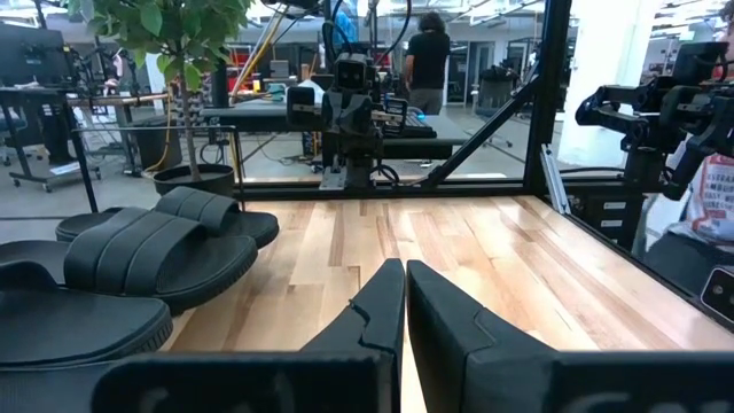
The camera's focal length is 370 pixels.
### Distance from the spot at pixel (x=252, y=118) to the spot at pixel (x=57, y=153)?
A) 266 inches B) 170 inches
B) 170 inches

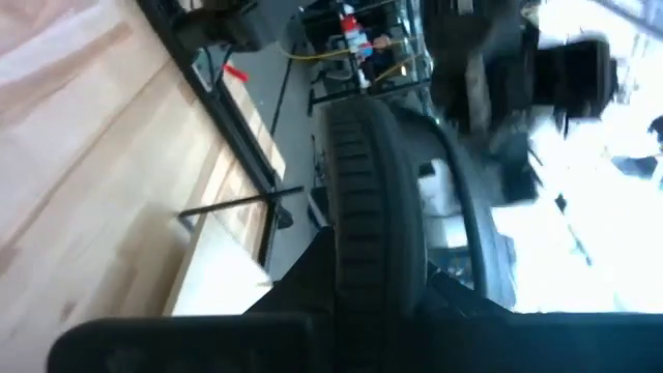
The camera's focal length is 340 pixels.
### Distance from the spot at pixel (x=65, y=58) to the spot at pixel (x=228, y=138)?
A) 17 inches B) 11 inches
B) 11 inches

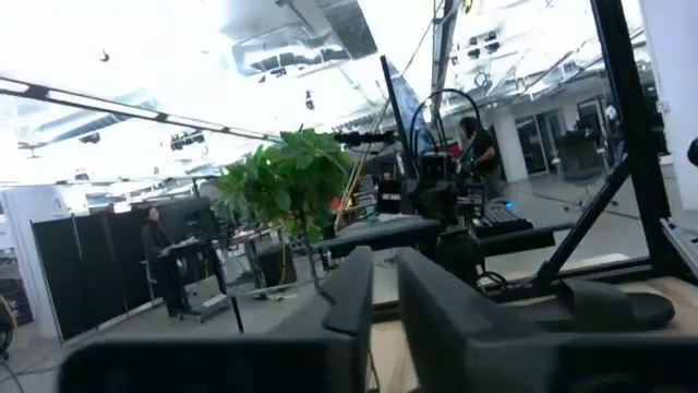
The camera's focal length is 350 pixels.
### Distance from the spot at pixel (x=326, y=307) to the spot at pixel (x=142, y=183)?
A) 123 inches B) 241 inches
B) 241 inches

